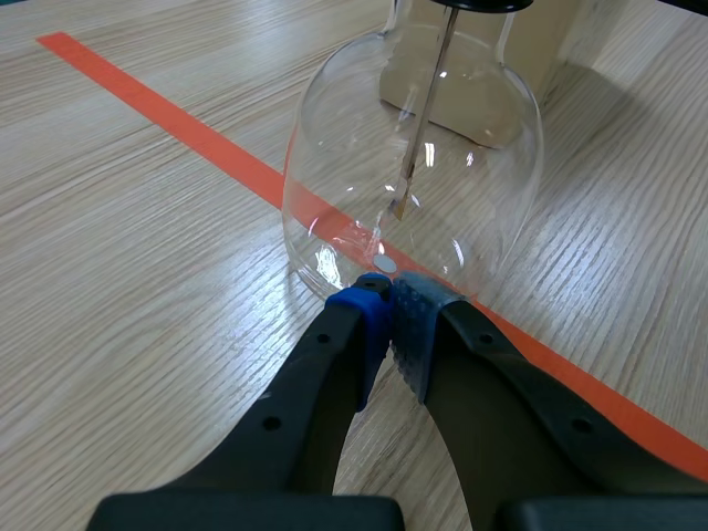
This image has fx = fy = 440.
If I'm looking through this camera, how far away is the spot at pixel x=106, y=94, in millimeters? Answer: 265
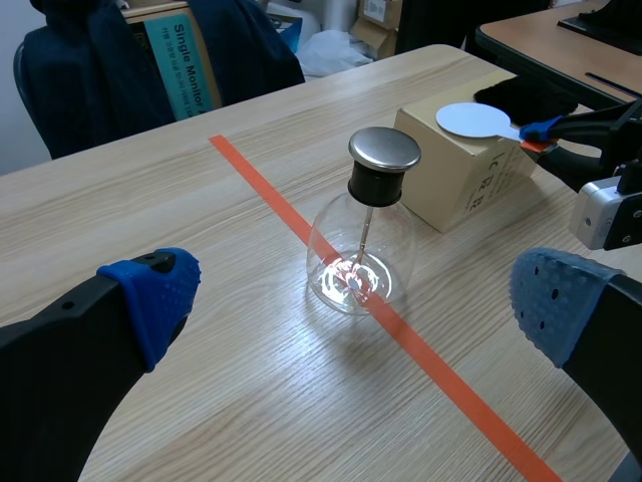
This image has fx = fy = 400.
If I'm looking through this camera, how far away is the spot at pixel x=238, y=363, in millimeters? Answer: 323
